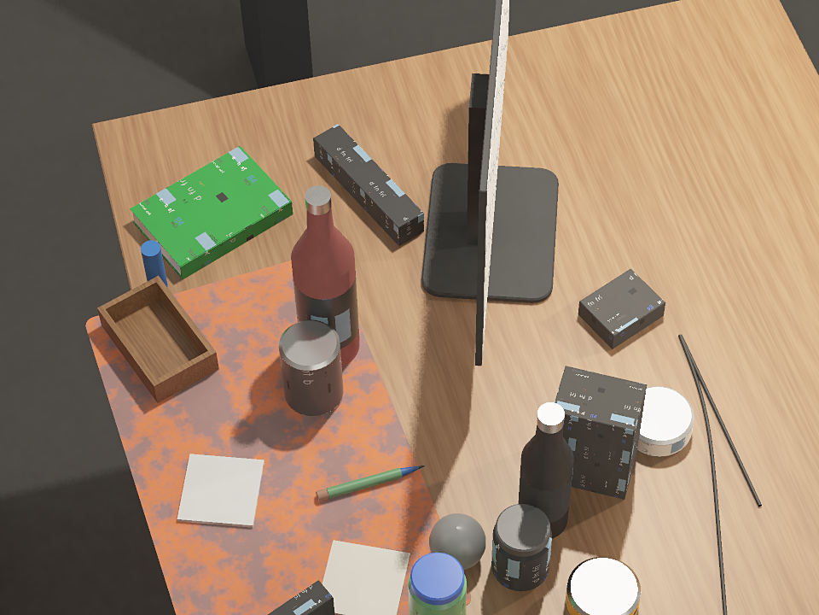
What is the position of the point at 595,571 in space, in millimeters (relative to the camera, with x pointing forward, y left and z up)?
(2325, -214, -304)

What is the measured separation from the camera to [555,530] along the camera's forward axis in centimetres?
237.7

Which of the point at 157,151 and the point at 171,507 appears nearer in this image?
the point at 171,507

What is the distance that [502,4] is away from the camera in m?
2.318

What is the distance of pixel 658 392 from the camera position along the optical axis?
2467 mm

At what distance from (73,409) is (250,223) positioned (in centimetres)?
102.1

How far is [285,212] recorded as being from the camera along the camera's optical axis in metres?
2.665

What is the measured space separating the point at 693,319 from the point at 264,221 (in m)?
0.573

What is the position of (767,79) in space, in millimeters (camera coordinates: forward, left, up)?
(2808, -499, 318)

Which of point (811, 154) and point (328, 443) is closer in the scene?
point (328, 443)

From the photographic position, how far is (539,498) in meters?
2.312

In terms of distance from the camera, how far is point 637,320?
8.320 ft

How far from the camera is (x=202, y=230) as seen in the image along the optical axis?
263.1cm

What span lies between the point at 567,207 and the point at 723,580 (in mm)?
580

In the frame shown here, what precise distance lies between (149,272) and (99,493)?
961 mm

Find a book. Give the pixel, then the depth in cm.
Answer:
(212, 212), 264.8 cm

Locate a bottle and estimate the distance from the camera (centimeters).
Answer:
(548,468), 226.7 centimeters

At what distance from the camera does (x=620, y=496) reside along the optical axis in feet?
7.927

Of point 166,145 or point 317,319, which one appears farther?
point 166,145
